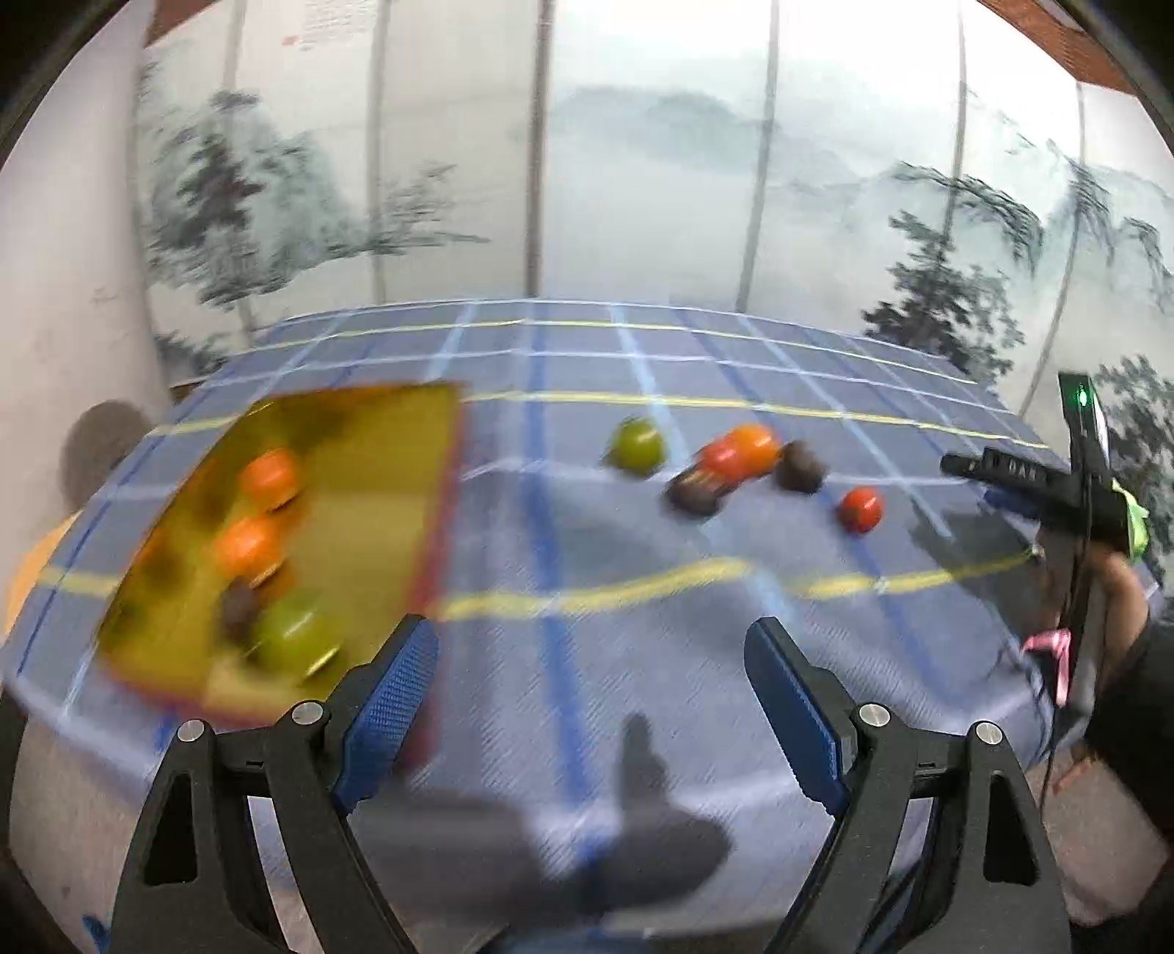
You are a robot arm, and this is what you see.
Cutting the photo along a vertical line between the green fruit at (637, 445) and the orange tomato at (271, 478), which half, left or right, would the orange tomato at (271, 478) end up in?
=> left
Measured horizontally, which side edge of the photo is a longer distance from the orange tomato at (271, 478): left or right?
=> right
